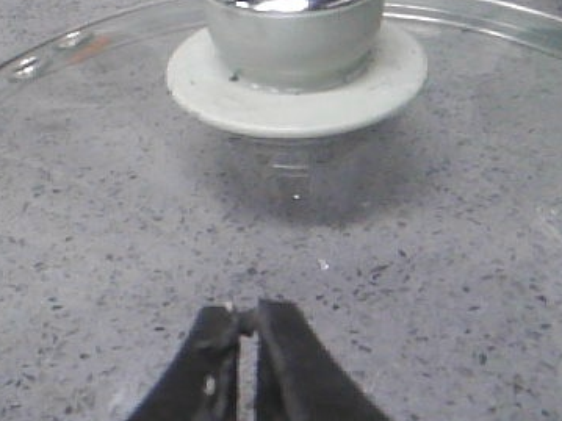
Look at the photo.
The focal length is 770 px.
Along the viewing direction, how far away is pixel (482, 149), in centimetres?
roughly 23.7 centimetres
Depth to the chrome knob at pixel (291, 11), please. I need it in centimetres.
roughly 17.4 centimetres
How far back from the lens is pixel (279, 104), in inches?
roughly 7.3 inches
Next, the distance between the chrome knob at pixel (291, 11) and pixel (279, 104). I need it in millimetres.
roughly 23 millimetres
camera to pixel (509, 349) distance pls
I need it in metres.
roughly 0.174 metres
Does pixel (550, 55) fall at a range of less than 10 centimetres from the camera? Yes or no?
no
